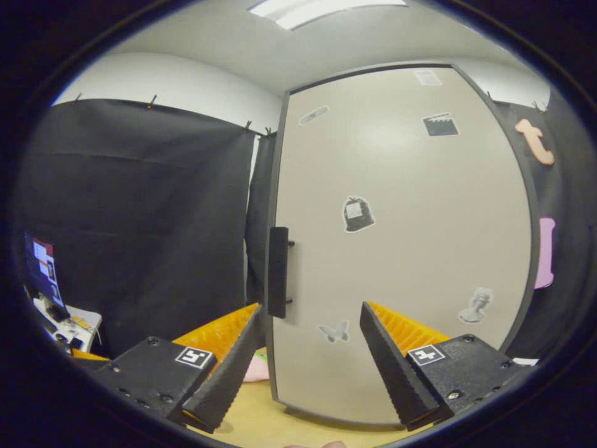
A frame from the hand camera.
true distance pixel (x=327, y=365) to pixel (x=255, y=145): 149.9 centimeters
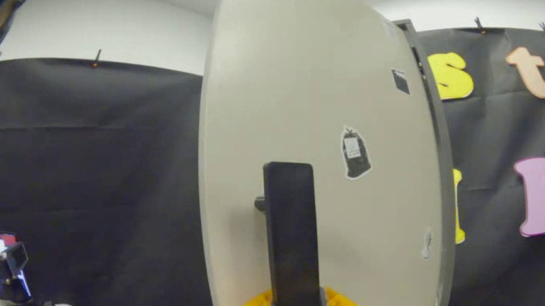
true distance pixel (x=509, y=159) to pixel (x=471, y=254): 35.0 centimeters
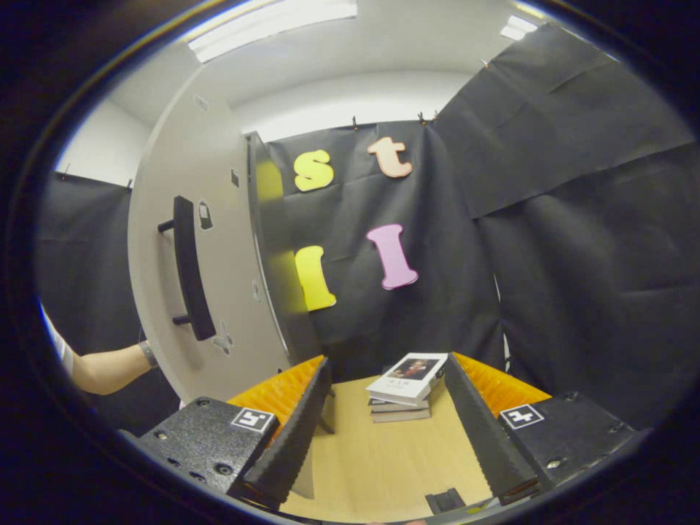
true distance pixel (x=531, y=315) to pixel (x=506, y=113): 78.4 centimeters
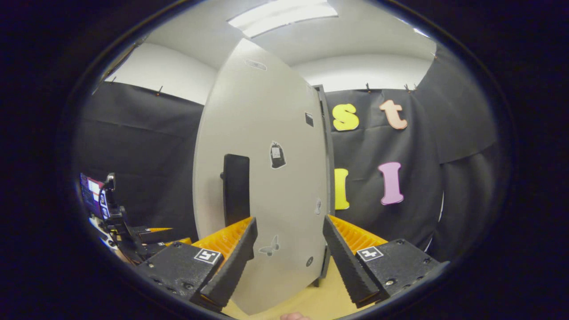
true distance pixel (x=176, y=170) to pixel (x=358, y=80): 157.0 centimeters
